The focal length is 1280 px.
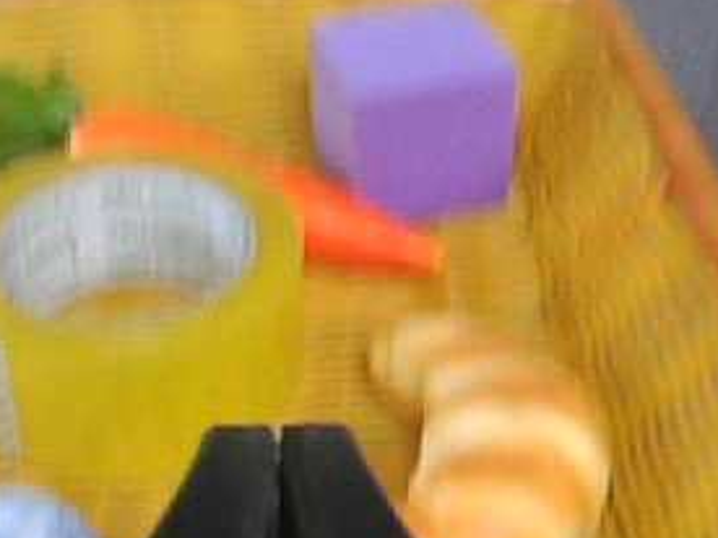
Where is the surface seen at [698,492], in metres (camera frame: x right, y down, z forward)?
(0.084, 0.055, 0.328)

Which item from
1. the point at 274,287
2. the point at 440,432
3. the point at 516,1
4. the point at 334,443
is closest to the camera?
the point at 334,443

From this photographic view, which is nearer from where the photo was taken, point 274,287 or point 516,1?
point 274,287

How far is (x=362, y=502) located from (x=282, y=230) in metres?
0.293

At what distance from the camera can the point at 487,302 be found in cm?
43.2

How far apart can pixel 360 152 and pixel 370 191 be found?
0.018 meters

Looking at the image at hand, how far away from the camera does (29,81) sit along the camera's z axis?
0.479 meters

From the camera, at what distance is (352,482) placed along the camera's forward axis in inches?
3.98

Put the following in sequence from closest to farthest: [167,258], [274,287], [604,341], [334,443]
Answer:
[334,443] → [274,287] → [604,341] → [167,258]

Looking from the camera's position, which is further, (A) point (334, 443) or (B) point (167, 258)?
(B) point (167, 258)

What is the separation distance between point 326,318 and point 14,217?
4.23 inches

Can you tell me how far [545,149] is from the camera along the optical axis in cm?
48.4

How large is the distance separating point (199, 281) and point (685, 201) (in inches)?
6.13

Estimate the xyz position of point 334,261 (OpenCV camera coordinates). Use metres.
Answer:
(-0.009, -0.003, 0.440)

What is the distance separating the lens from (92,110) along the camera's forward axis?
50.0 cm

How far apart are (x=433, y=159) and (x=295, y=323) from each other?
0.099m

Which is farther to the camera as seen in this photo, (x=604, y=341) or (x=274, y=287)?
(x=604, y=341)

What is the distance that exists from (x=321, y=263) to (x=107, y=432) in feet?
0.381

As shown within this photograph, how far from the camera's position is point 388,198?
1.502 feet

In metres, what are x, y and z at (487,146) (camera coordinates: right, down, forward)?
(0.045, -0.043, 0.456)

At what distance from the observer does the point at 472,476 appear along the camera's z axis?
0.322 meters

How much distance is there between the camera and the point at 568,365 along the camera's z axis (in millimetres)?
401

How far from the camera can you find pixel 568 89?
48.6cm
